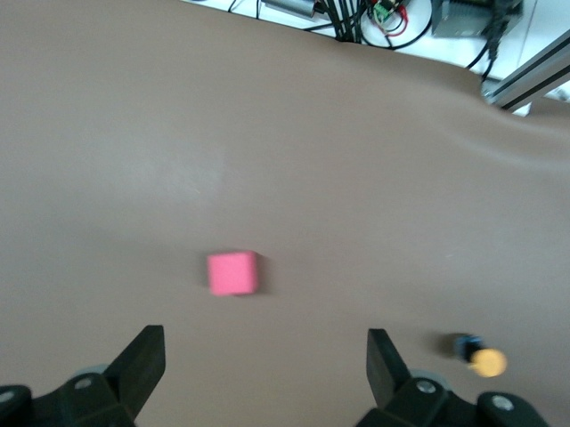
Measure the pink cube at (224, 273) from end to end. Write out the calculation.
True size ≈ 7.2 cm
Endpoints: (208, 275), (255, 271)
Apparent size = √((255 − 208)² + (275 − 271)²) = 47 px
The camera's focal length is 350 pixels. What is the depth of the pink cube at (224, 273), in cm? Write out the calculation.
Distance from the camera = focal length × true size / apparent size = 350 × 7.2 / 47 = 53.6 cm
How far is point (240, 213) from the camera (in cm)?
58.4
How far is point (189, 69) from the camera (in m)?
0.597
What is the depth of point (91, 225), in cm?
60.2
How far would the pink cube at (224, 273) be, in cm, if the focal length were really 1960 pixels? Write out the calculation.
Distance from the camera = focal length × true size / apparent size = 1960 × 7.2 / 47 = 300.3 cm
